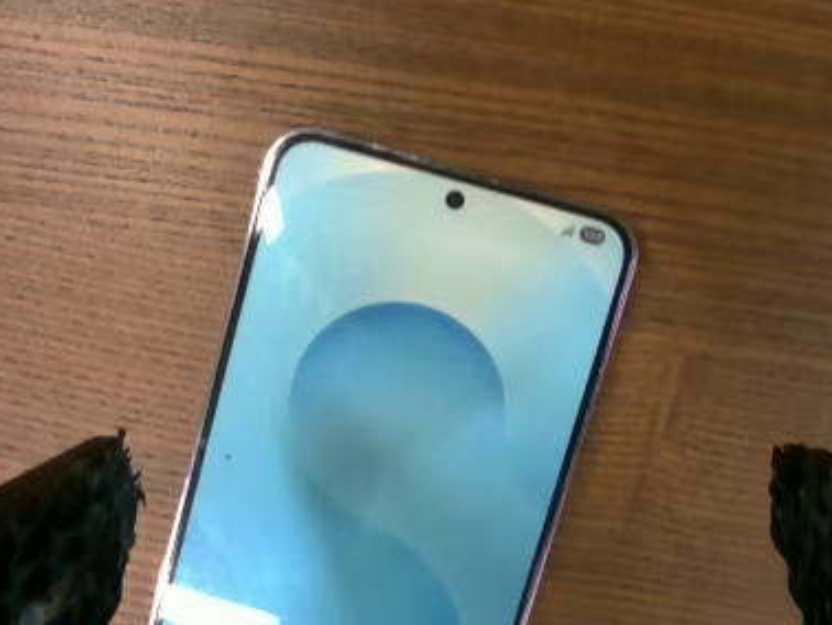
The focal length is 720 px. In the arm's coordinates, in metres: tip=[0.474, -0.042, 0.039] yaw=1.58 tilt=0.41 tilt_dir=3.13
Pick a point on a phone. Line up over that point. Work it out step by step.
Phone: pixel (434, 282)
Spot straight below the gripper: (460, 396)
Error right in the image ≈ -0.005 m
Error up in the image ≈ 0.022 m
Image right, in the arm's axes = (cos(yaw), sin(yaw)) = (cos(1.58), sin(1.58)) = (-0.009, 1.000)
Image up, in the arm's axes = (-sin(yaw), cos(yaw)) = (-1.000, -0.009)
Move = error right × image right + error up × image up = -0.005 × (-0.009, 1.000) + 0.022 × (-1.000, -0.009) = (-0.022, -0.005) m
Target = tip + move = (0.474, -0.042) + (-0.022, -0.005) = (0.452, -0.047) m
Distance to move = √((-0.022)² + (-0.005)²) = 0.023 m
Lined up to begin with (within 0.02 m)? 0.023 ≥ 0.02, so no
